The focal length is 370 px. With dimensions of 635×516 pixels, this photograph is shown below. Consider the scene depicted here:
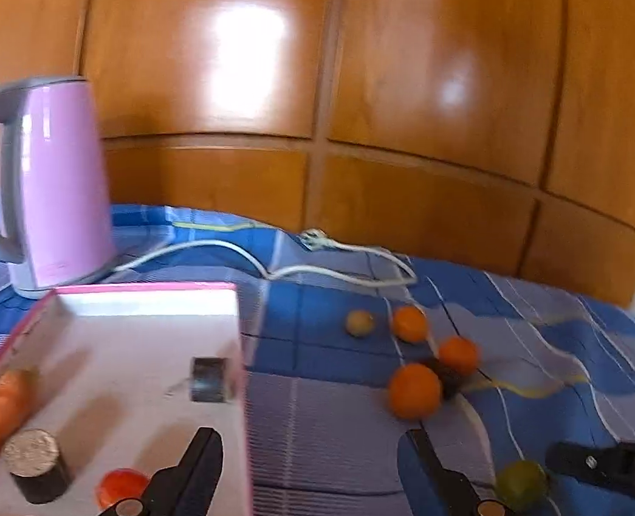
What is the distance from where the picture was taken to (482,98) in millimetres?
511

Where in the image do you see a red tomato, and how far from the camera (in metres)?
[121, 486], 0.127 metres

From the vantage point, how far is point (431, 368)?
267 mm

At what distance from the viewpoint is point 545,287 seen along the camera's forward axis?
0.572 meters

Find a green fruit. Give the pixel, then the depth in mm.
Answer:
(522, 482), 159 mm

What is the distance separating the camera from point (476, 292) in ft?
1.594

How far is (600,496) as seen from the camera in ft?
0.544

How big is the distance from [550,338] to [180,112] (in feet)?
1.938

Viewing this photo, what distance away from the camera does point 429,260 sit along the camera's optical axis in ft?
1.852

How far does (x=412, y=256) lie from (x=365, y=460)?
434 mm

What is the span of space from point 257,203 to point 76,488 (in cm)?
46.4

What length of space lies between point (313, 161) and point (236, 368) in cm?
38.8

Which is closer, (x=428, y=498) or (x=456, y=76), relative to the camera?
(x=428, y=498)

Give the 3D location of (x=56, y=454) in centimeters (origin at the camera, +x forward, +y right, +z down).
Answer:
(13.3, -13.1, 9.0)

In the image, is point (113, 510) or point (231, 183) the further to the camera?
point (231, 183)

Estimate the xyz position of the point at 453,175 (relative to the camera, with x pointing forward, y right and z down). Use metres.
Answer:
(0.554, 0.210, -0.137)

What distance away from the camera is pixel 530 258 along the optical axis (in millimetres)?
603

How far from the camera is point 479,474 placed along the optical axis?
0.630 ft

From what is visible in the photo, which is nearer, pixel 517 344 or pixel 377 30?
pixel 517 344

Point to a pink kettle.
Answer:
[39, 181]

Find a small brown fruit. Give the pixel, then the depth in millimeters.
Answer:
[359,322], 339 millimeters

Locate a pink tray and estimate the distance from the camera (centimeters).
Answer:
(142,293), 31.1 centimeters
